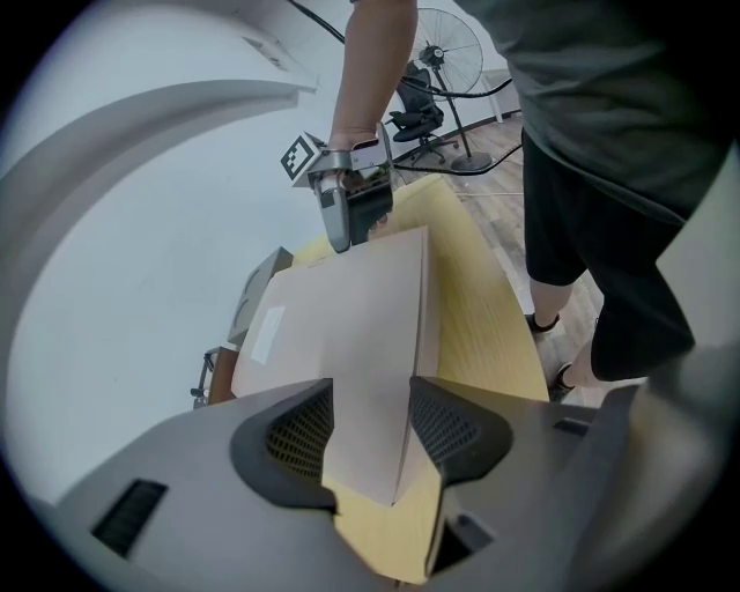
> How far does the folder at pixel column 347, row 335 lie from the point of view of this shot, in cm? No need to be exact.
around 15 centimetres
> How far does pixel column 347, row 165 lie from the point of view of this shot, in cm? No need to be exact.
around 20 centimetres
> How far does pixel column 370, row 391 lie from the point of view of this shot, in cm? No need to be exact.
around 12 centimetres
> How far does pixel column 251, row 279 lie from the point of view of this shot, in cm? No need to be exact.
around 47 centimetres
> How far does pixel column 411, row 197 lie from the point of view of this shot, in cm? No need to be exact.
around 31 centimetres
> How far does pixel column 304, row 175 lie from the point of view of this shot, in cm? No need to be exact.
around 20 centimetres
